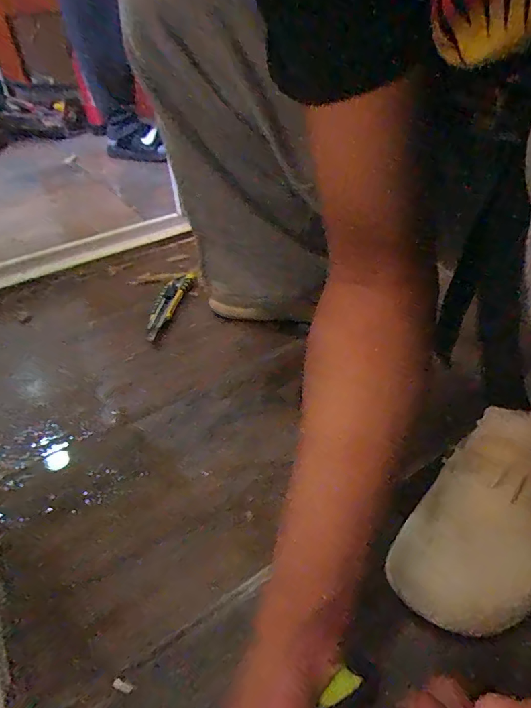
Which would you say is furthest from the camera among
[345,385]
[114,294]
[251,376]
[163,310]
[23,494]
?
[114,294]

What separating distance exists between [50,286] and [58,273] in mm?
28

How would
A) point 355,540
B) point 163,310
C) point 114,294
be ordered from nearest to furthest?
point 355,540 → point 163,310 → point 114,294

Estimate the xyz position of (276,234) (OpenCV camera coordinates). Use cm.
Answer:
(1.1, -12.1, 43.3)

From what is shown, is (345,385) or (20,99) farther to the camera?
(20,99)

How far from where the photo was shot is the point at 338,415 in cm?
27.9

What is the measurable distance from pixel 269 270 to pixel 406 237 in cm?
22.7

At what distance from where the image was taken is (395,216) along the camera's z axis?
25.9cm

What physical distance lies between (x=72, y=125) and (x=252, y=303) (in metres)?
1.765

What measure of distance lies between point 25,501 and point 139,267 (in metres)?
0.484

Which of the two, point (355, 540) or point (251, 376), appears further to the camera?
point (251, 376)

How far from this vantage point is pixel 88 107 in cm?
191.7

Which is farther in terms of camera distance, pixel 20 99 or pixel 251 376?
pixel 20 99

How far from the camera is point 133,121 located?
4.655 ft

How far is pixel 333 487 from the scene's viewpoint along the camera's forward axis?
26.3cm

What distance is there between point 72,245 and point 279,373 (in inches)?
19.01

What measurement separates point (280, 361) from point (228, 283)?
0.426ft

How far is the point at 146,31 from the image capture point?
293 millimetres

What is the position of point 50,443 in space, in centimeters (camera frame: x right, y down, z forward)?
(-24.6, 10.2, 48.8)

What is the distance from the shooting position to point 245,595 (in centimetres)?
33.2

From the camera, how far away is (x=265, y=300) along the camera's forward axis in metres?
0.509

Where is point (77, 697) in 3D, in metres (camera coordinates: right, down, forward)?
(-0.128, 0.234, 0.291)

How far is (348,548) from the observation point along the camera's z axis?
0.245 meters
